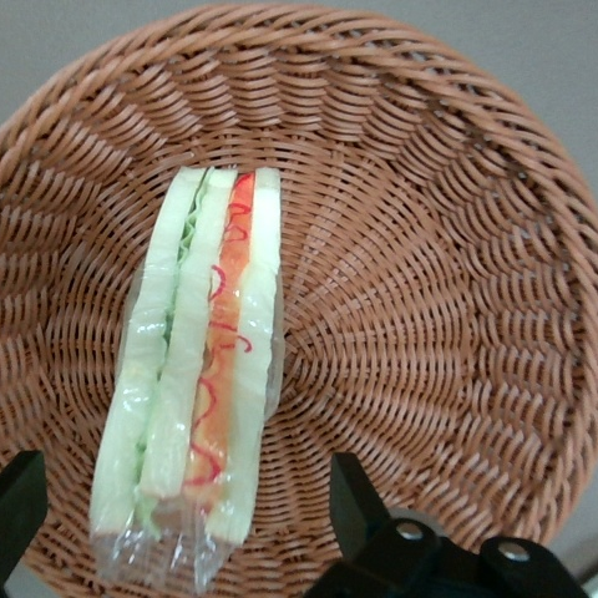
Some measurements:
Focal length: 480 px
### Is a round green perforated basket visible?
Nope.

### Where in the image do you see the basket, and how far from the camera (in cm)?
(424, 313), 23.6 cm

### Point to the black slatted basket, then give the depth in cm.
I can't spot any black slatted basket.

